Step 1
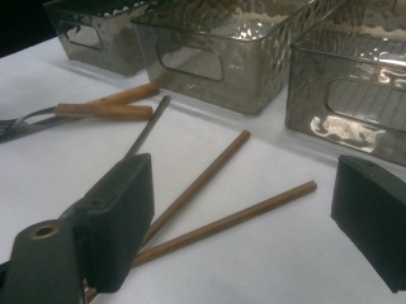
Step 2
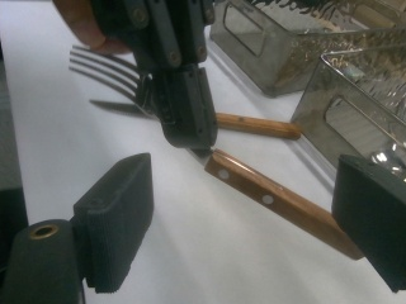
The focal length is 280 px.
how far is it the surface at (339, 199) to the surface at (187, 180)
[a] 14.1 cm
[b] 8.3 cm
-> [a]
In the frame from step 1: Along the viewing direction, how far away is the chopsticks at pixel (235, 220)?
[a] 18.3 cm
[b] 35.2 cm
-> [a]
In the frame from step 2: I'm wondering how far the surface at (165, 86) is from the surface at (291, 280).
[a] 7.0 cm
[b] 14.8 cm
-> [b]
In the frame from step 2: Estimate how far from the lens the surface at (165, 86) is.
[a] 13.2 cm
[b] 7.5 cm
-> [a]
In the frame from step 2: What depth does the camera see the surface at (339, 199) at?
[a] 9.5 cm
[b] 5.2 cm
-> [a]
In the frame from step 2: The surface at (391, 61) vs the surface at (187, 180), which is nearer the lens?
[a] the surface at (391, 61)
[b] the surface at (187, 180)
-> [b]
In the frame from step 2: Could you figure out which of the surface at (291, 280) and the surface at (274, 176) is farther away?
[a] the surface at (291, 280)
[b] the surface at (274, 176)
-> [b]
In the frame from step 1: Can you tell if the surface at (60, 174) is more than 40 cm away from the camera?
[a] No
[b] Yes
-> [a]
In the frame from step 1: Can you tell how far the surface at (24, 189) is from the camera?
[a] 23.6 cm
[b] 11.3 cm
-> [a]
